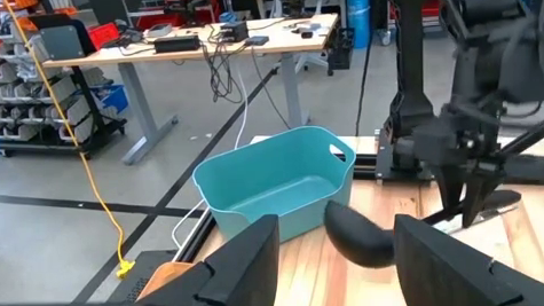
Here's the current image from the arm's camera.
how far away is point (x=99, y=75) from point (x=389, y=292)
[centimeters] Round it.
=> Straight line: 320 centimeters.
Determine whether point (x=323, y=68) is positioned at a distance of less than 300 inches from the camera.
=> Yes.
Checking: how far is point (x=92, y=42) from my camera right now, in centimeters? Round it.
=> It's 255 centimeters away.
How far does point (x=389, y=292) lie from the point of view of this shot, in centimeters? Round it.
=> Its depth is about 53 centimeters.
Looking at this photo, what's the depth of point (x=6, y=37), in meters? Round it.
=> Looks like 2.62 meters.
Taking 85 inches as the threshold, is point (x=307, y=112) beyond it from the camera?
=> Yes.
